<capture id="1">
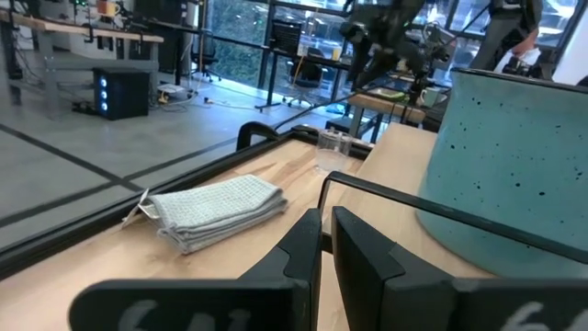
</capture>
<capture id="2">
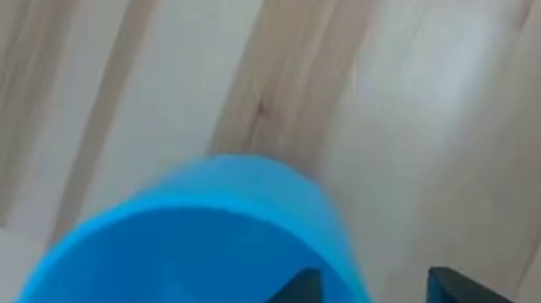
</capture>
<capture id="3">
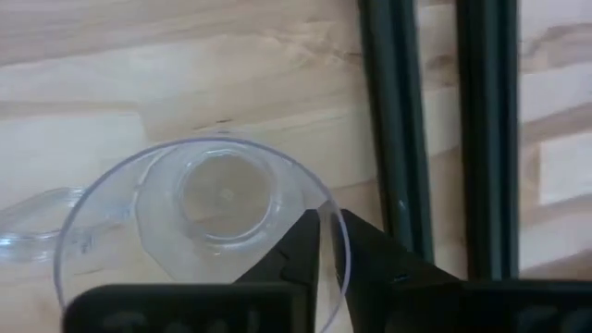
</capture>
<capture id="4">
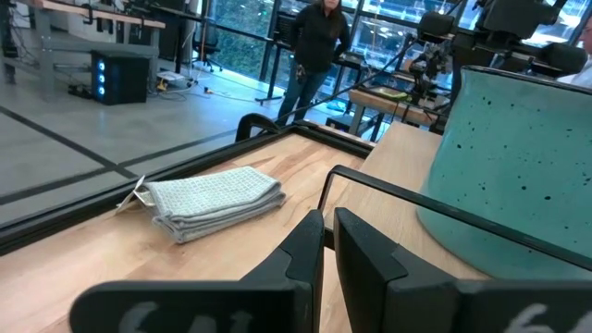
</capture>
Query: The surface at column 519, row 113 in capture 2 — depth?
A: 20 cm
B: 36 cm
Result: A: 20 cm
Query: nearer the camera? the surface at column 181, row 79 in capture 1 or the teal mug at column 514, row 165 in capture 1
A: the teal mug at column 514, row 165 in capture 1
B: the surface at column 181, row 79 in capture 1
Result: A: the teal mug at column 514, row 165 in capture 1
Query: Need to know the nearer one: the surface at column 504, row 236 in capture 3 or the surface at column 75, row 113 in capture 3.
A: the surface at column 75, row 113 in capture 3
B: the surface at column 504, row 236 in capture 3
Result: A: the surface at column 75, row 113 in capture 3
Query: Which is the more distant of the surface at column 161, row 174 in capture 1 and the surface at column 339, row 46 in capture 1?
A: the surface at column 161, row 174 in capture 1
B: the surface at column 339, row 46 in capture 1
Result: B: the surface at column 339, row 46 in capture 1
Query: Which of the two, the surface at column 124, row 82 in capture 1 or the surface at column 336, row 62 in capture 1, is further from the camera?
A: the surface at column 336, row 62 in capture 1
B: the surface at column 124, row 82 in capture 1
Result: A: the surface at column 336, row 62 in capture 1
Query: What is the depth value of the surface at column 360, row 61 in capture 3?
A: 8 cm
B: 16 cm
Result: B: 16 cm
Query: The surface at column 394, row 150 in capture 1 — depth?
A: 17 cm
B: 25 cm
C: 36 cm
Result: C: 36 cm
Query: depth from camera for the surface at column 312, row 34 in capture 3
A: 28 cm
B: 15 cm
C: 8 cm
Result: B: 15 cm
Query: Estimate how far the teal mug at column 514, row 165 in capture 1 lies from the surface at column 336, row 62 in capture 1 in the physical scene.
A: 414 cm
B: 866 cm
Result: A: 414 cm
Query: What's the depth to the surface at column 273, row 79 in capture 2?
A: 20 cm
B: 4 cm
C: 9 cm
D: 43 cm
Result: A: 20 cm
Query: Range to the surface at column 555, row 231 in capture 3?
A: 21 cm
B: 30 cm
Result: A: 21 cm
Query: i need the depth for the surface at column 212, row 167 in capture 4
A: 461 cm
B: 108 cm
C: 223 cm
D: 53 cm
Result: D: 53 cm
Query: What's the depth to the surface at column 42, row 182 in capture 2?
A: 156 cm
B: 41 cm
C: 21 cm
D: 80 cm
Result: C: 21 cm
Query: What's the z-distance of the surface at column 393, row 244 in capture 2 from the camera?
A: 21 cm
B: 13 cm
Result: A: 21 cm
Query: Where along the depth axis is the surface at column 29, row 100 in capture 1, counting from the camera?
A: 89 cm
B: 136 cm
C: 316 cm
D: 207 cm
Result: C: 316 cm
